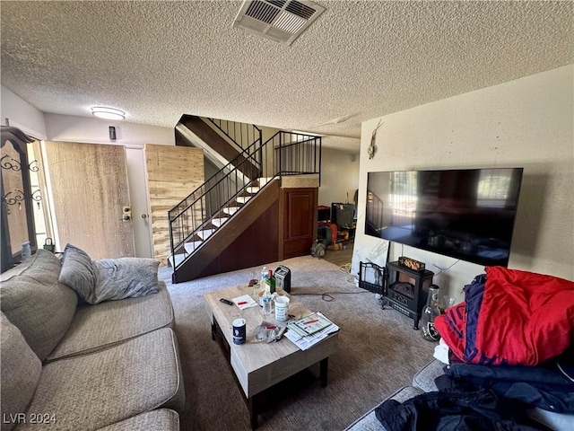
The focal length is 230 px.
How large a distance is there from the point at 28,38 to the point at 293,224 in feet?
12.1

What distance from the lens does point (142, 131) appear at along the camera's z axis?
150 inches

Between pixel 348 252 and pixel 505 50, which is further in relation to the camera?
pixel 348 252

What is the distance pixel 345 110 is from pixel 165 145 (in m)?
2.98

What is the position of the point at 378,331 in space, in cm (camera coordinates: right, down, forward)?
(92, 116, 233)

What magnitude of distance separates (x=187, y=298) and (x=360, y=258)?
254 centimetres

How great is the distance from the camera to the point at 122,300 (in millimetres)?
1956

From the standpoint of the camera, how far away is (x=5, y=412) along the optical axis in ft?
2.96

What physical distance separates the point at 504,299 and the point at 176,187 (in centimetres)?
426

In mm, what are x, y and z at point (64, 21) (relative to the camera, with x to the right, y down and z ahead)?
(-1288, -1122, 1346)

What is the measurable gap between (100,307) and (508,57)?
3611 millimetres

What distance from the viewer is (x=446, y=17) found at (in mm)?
1287

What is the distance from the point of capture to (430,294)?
235 cm

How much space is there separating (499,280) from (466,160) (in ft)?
5.06

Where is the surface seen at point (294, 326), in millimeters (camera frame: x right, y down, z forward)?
(55, 800, 1682)

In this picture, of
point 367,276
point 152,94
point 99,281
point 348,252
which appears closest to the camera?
point 99,281

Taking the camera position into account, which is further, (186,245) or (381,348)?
(186,245)

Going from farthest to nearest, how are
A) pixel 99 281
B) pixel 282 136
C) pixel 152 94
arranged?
pixel 282 136, pixel 152 94, pixel 99 281

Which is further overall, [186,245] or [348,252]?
[348,252]

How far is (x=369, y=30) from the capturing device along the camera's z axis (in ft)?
4.60

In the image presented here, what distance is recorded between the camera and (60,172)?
3279 mm

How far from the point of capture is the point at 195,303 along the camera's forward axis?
284cm

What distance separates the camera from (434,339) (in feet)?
7.20
